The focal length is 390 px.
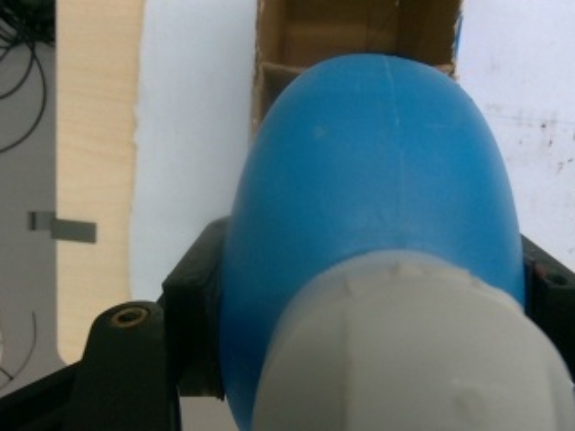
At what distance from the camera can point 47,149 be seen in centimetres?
108.3

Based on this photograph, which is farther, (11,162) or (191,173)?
(11,162)

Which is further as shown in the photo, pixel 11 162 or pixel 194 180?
pixel 11 162

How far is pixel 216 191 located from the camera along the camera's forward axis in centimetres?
37.6

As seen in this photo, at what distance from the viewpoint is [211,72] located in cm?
36.2

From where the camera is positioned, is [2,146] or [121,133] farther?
[2,146]

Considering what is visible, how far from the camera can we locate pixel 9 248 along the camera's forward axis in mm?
1137

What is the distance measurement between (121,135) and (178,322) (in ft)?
1.134

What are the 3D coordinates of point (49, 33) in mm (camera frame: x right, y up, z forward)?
(-596, 459, 1022)

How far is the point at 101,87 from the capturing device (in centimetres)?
38.3

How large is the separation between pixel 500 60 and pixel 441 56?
16.5cm

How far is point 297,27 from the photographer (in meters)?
0.341

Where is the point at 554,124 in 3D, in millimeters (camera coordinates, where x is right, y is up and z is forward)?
(245, 84, 339)

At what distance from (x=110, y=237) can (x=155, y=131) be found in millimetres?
119

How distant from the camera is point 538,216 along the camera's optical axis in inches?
13.87

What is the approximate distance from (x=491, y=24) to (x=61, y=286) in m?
0.488

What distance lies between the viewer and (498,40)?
0.333 meters

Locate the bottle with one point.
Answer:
(367, 223)
